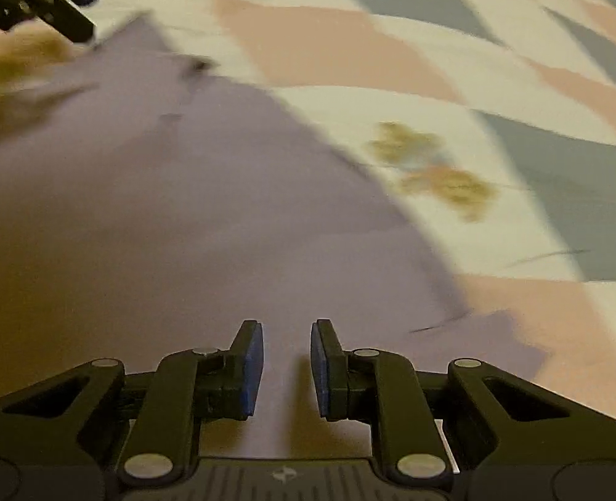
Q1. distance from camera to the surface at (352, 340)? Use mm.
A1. The surface at (352, 340) lies at roughly 214 millimeters from the camera.

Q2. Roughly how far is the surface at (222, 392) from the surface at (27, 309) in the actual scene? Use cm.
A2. The Euclidean distance from the surface at (222, 392) to the surface at (27, 309) measures 15.6 centimeters.

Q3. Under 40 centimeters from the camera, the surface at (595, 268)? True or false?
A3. True.

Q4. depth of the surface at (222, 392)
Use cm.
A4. From the lens, the surface at (222, 392) is about 9.4 centimeters away.

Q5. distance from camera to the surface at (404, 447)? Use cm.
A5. The surface at (404, 447) appears at a camera distance of 6.3 centimeters.

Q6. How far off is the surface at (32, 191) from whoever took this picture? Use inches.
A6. In camera coordinates, the surface at (32, 191) has a depth of 9.0 inches.

